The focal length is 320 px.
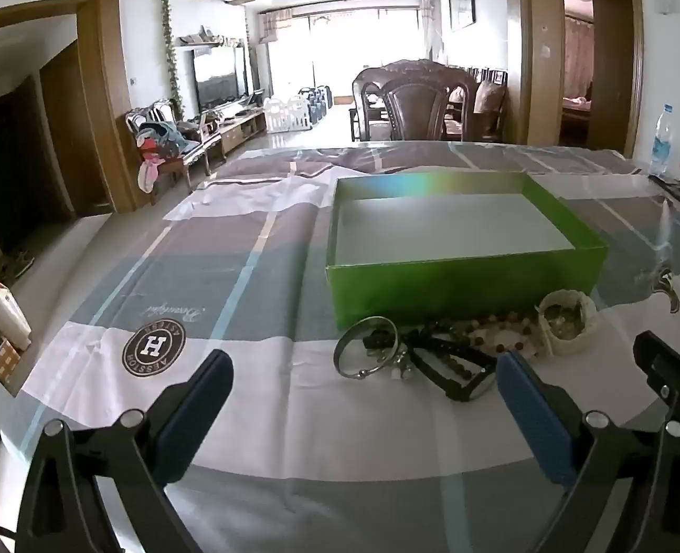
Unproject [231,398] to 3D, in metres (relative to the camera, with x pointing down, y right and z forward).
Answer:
(0.104, -0.093, 0.251)

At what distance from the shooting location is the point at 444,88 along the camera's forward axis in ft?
3.194

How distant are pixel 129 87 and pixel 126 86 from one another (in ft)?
0.412

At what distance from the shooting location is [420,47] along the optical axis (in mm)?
4544

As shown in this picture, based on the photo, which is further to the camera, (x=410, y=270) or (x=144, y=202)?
(x=144, y=202)

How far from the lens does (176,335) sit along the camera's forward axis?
0.316 m

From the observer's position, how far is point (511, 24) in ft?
5.328

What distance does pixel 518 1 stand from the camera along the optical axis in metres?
1.384

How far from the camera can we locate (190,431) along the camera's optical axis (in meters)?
0.075

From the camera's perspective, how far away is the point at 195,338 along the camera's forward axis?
31.1 centimetres

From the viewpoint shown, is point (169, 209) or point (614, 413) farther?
point (169, 209)

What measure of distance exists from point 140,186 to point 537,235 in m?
3.346

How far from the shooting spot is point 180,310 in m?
0.349

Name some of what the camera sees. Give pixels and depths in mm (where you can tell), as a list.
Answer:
- empty green box (463, 278): 260 mm
- white watch (567, 320): 251 mm
- silver bangle (365, 346)

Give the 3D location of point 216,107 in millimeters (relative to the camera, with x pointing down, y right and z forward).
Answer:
(-2393, -1822, 3958)

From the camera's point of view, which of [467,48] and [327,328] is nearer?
[327,328]

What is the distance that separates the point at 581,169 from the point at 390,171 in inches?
19.52

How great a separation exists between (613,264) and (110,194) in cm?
384.3
